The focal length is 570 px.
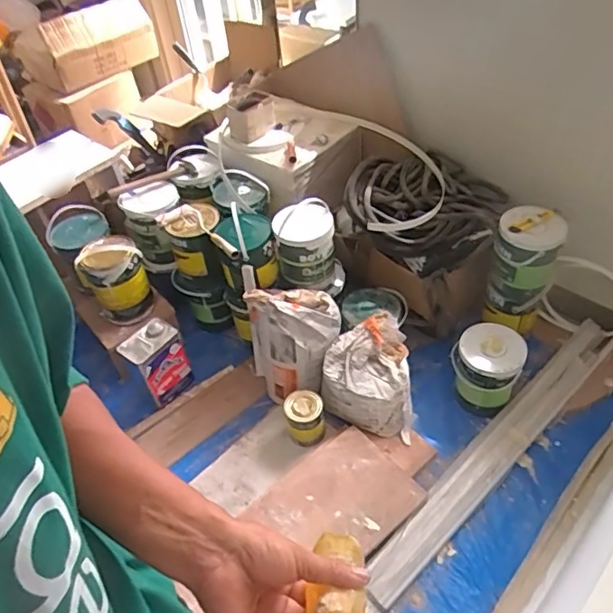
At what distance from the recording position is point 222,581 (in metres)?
0.421

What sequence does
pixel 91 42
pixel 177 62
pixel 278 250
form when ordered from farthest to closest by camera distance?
pixel 177 62
pixel 91 42
pixel 278 250

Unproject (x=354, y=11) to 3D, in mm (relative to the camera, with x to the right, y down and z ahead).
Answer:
(168, -1026, 1974)

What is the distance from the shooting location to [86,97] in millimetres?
2021

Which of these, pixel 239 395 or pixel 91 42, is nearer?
pixel 239 395

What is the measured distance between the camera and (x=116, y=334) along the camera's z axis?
1.746 metres

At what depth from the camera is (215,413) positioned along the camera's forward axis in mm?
1750

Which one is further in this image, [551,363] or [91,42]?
[91,42]

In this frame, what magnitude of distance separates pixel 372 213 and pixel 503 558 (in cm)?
96.7

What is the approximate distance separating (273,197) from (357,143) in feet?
1.022

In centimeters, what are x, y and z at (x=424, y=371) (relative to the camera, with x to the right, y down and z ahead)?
(37.1, 20.3, 178.3)

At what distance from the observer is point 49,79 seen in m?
2.097

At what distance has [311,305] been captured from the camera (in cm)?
157.9

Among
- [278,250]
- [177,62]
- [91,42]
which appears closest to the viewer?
[278,250]

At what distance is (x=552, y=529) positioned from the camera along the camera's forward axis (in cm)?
144.0

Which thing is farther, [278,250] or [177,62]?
[177,62]

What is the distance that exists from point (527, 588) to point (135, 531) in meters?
1.242

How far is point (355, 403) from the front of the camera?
1.545m

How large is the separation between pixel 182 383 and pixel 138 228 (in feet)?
1.682

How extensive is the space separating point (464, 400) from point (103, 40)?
1753mm

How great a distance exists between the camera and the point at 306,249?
1.611 m

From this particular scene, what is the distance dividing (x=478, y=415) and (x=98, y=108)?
1643 millimetres

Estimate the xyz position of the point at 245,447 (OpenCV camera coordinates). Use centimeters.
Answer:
(-17.2, 39.9, 160.0)
